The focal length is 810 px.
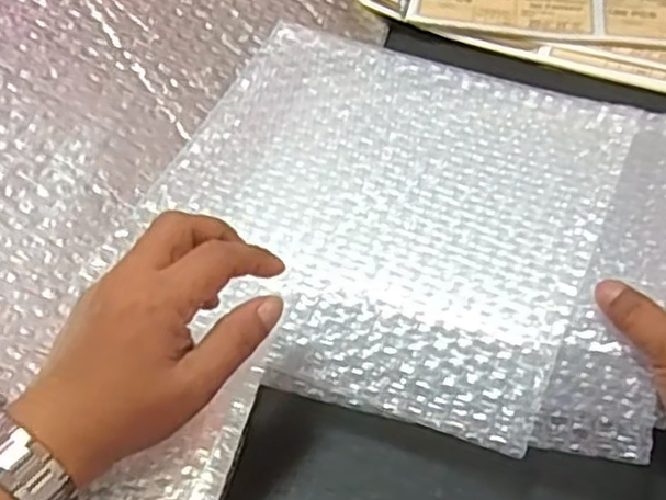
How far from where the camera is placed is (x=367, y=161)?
0.490 m

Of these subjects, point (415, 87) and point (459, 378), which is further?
point (415, 87)

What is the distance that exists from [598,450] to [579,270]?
10.1 cm

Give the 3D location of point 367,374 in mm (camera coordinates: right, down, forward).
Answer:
(19, 64, 416)

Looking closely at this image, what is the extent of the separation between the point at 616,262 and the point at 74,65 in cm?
35.4

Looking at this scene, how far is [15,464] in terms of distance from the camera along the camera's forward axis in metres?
0.328

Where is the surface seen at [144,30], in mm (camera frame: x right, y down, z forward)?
(-125, -149, 566)

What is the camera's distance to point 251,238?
472mm

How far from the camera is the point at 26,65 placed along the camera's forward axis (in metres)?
0.521

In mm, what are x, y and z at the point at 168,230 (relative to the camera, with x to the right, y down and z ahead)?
(-72, -8, 370)

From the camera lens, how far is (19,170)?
47.8cm

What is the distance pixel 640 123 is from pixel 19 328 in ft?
1.202

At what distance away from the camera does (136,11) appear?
22.57 inches

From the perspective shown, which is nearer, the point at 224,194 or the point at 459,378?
the point at 459,378

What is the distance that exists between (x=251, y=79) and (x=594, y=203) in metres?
0.234

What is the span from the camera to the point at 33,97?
50.9 cm

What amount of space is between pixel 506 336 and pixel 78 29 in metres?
0.343

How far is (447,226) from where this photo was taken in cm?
45.6

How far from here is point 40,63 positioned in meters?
0.524

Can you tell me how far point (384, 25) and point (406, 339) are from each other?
30.7 cm

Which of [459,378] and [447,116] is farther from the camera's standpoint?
[447,116]
